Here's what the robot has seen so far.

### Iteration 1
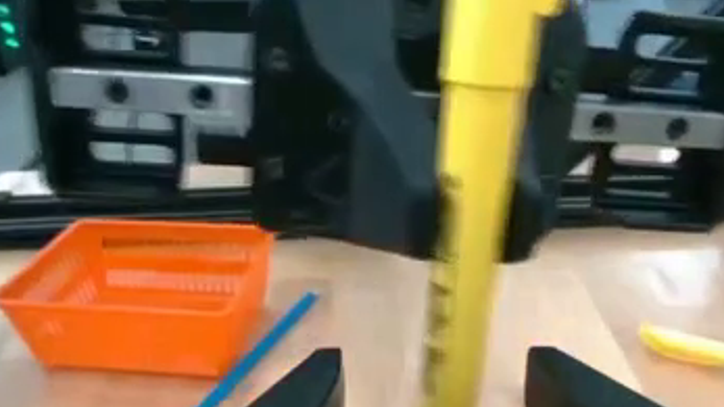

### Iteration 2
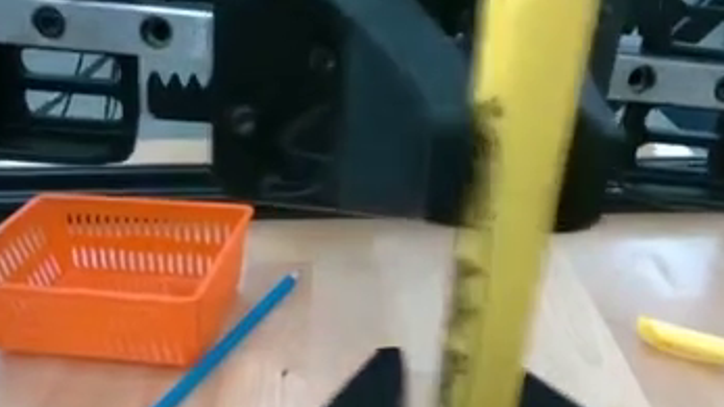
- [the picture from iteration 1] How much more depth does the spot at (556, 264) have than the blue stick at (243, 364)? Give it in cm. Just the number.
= 10.3
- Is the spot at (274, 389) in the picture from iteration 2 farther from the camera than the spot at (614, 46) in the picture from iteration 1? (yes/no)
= Yes.
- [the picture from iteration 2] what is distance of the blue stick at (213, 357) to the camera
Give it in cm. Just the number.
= 39.4
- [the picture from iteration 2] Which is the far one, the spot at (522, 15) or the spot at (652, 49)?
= spot at (652, 49)
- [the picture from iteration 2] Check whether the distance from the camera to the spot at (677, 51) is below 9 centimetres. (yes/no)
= No.
